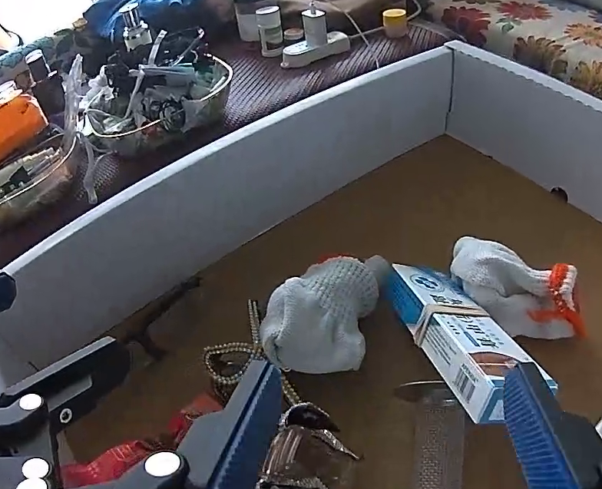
how about pixel x=501, y=299, is it farther than 60 centimeters from the camera
Format: JSON
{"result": false}

checking depth order, pixel x=253, y=144 or pixel x=514, y=347 nearer the camera? Format: JSON
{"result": "pixel x=514, y=347"}

Tell me how far into the scene pixel x=437, y=93 sits, measured from the camera. Use centimeters. Format: JSON
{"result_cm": 43.4}

What's the as-the-crow-flies distance from pixel x=501, y=299 to pixel x=253, y=144? Use centimeters. Format: JSON
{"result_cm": 20.9}

Which object lies further away from the lens, pixel x=153, y=305 or pixel x=90, y=455? Format: JSON
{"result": "pixel x=153, y=305"}

Distance of pixel x=358, y=175 relative to pixel x=437, y=93? Use centimeters. Format: JSON
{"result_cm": 11.4}

